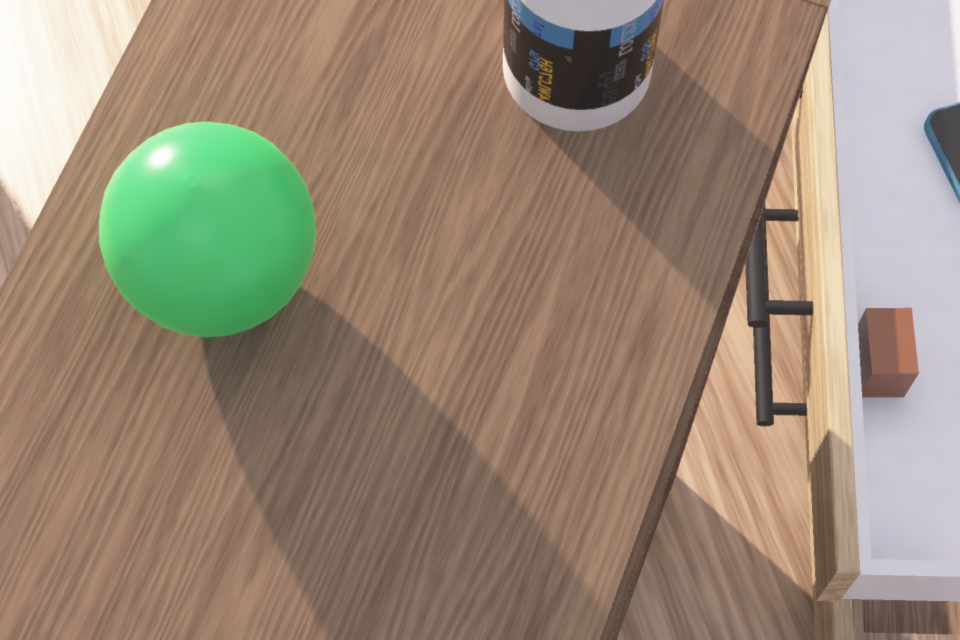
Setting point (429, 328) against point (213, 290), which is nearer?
point (213, 290)

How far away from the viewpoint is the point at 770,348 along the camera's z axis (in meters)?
1.158

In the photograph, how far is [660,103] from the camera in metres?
0.631

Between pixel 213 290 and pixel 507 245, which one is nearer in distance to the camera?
pixel 213 290

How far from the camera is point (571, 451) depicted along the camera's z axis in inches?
22.97

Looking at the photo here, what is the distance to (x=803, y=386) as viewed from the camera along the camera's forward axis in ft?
3.878

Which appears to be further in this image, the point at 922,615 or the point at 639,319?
the point at 922,615

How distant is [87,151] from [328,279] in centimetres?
9.6

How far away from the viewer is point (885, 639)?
1.071 meters

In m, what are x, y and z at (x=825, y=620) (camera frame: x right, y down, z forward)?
(0.204, 0.178, 1.087)

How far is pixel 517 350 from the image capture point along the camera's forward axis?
59.6 cm

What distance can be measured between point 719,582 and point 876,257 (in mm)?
242

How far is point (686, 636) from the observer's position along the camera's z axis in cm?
114.1

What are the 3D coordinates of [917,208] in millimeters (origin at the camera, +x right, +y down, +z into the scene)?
(250, -64, 1050)

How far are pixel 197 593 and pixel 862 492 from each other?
1.528 ft

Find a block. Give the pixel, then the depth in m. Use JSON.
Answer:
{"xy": [887, 352], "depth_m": 0.977}

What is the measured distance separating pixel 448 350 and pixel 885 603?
2.012 feet

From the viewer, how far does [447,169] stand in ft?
2.039
